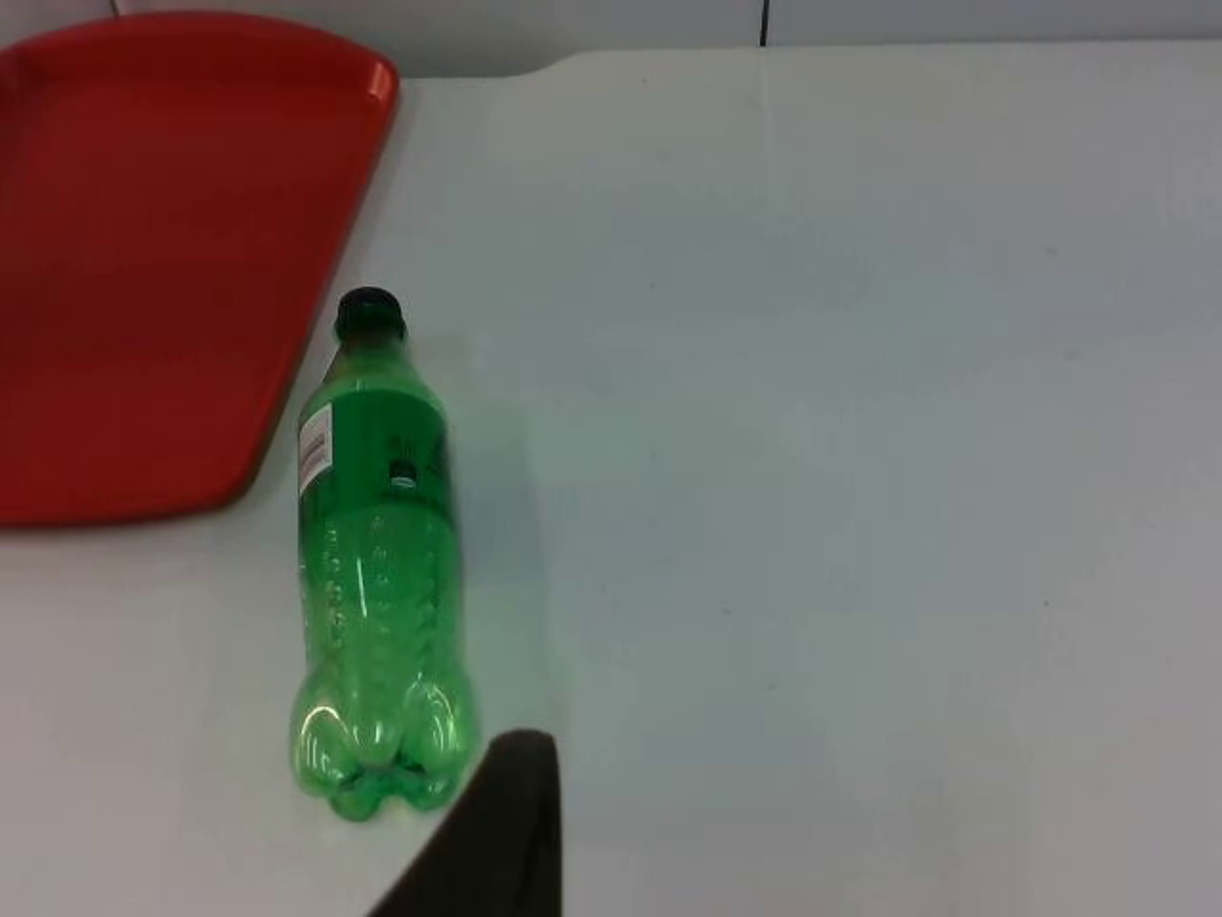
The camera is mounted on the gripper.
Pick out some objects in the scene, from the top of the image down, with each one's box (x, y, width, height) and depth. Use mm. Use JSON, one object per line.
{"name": "red plastic tray", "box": [0, 13, 397, 510], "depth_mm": 631}
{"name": "green plastic bottle", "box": [290, 288, 185, 532], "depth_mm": 383}

